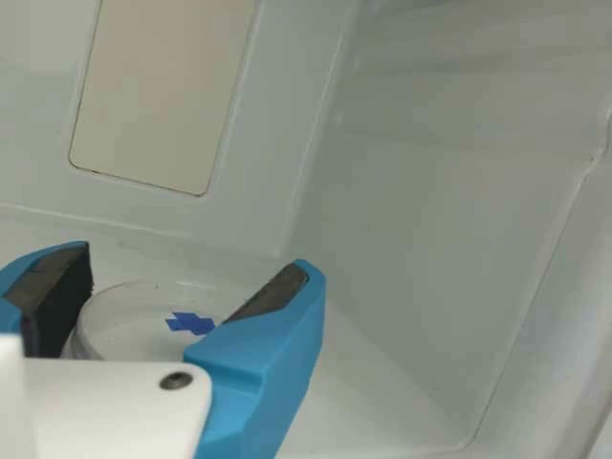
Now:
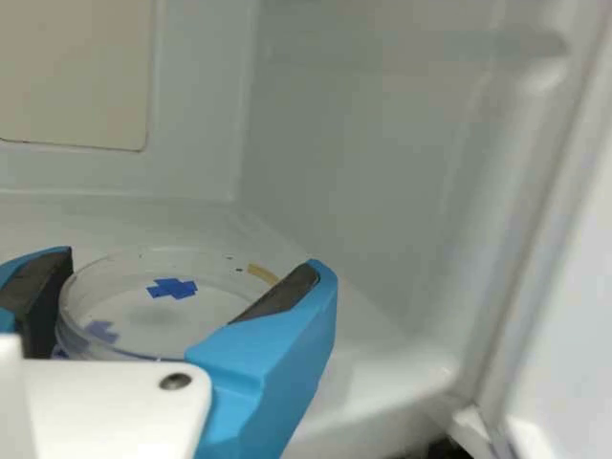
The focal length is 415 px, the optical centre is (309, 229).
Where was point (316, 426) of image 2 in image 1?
out of view
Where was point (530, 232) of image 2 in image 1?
out of view
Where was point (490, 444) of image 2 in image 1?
out of view
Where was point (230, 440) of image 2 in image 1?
on the gripper
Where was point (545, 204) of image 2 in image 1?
out of view
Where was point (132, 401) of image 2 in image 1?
on the gripper
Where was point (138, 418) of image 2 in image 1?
on the gripper
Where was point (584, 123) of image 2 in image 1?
out of view
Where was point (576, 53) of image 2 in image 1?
out of view
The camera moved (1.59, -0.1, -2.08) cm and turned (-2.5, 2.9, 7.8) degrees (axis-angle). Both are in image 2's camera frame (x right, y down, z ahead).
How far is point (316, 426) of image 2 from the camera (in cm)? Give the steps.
In image 1: out of view, so can't triangulate
Estimated depth ≈ 15.7 cm
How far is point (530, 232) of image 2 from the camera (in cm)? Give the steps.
In image 1: out of view, so can't triangulate
Estimated depth ≈ 17.0 cm
